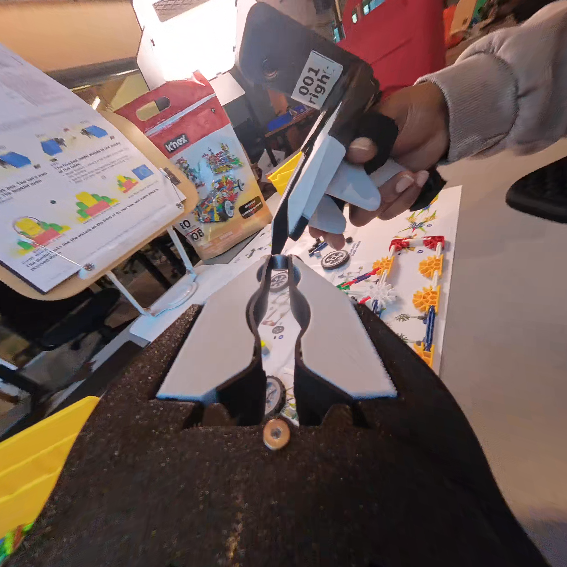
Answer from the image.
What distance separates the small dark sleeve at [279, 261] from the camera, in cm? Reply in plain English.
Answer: From the lens, the small dark sleeve at [279, 261] is about 13.7 cm away.
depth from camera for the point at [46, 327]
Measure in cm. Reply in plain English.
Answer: The point at [46, 327] lies at roughly 173.5 cm from the camera.
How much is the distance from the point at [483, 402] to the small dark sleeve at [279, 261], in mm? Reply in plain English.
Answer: The direct distance between the point at [483, 402] and the small dark sleeve at [279, 261] works out to 175 mm.
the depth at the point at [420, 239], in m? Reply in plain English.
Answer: The depth of the point at [420, 239] is 0.317 m.
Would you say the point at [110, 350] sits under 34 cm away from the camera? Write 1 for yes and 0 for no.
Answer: 0
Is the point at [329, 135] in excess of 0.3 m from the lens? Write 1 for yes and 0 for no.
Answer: 0
